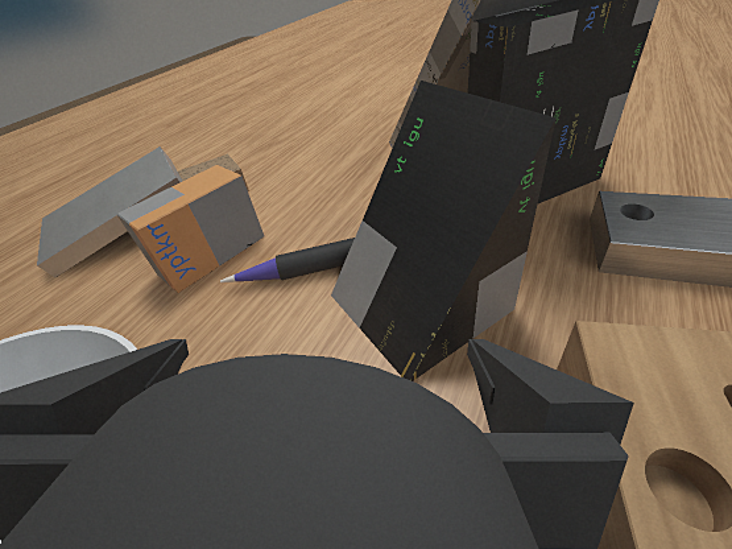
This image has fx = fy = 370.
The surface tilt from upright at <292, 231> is 90°.
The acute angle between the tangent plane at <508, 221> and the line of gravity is 0°.
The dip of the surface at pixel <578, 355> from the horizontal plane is 89°.
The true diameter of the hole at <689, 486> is 0.8 inches.
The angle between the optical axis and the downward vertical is 47°.
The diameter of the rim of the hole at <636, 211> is 0.7 inches.
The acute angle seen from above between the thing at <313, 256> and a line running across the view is 13°.
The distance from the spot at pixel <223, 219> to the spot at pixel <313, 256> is 2.9 inches.
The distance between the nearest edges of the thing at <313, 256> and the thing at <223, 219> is 1.0 inches.
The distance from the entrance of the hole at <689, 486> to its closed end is 0.5 inches.
